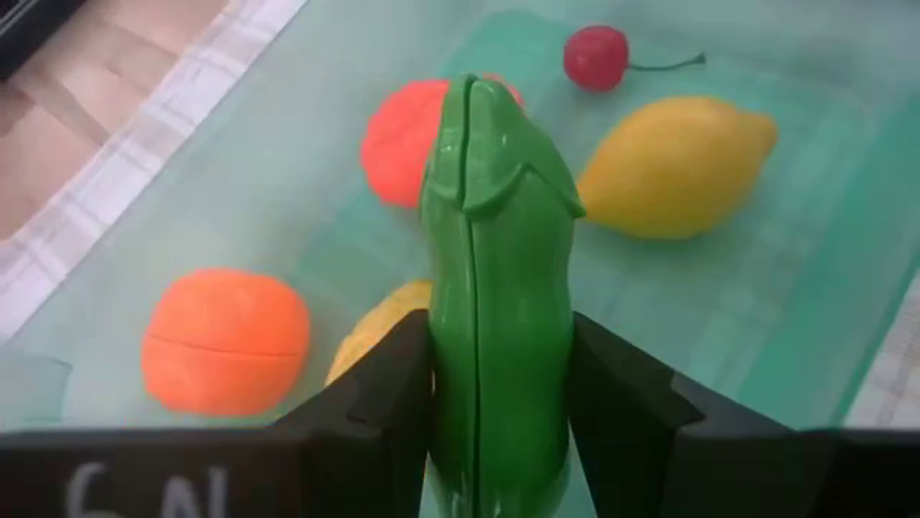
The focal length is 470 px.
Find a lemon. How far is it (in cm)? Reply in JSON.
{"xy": [676, 164], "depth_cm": 14.1}
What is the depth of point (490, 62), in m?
0.219
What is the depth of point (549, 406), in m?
0.087
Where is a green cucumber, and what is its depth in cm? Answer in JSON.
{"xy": [495, 259], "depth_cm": 8.3}
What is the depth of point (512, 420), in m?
0.084
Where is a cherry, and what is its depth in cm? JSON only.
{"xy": [597, 53], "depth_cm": 17.8}
